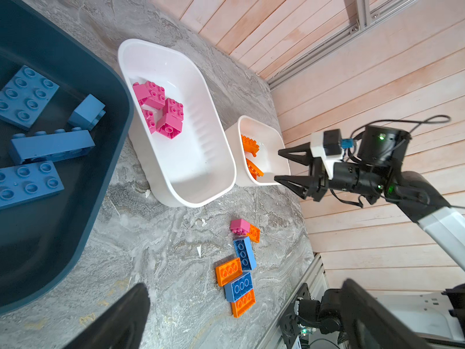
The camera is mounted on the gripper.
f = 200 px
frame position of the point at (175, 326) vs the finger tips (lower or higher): lower
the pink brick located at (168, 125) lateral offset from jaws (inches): 4.9 to the left
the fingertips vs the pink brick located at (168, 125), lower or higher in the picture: lower
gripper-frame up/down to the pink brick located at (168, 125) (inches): 0.6 up
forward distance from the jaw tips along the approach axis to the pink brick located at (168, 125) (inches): 11.0
